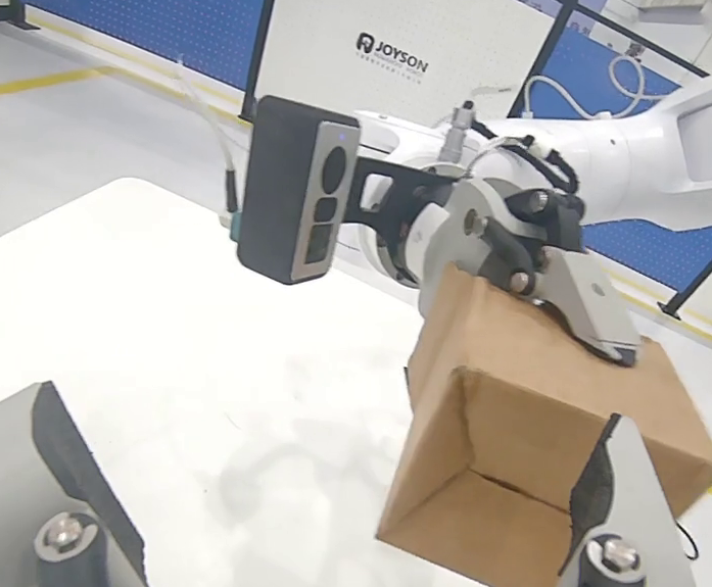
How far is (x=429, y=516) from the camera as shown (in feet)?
0.533

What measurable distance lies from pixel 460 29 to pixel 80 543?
3.060m

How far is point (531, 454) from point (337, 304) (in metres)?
0.499

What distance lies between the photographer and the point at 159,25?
308.3 cm

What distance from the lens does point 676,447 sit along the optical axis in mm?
126

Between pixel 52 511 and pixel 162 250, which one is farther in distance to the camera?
pixel 162 250

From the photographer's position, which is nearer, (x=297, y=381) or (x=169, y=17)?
(x=297, y=381)

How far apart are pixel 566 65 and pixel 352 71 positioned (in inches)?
43.95

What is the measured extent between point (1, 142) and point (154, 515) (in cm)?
215.9

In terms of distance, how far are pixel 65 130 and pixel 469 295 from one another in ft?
8.247

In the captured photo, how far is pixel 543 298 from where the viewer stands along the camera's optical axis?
7.47 inches

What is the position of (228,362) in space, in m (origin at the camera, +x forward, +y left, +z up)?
(0.470, 0.124, -0.066)

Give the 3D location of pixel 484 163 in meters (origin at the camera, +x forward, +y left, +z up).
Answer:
(0.285, -0.070, 0.070)

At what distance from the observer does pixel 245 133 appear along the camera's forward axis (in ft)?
9.791

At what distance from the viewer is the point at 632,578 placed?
2.69 inches

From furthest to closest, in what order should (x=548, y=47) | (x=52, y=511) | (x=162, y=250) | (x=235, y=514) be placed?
1. (x=548, y=47)
2. (x=162, y=250)
3. (x=235, y=514)
4. (x=52, y=511)

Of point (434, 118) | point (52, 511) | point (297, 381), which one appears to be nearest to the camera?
point (52, 511)

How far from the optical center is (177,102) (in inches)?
119.01

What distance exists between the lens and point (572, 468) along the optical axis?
0.462ft

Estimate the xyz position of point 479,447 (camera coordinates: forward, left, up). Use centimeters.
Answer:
(14.8, -3.9, -4.8)

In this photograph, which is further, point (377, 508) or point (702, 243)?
point (702, 243)

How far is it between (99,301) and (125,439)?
17.0 cm

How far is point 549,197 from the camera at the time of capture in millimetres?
200
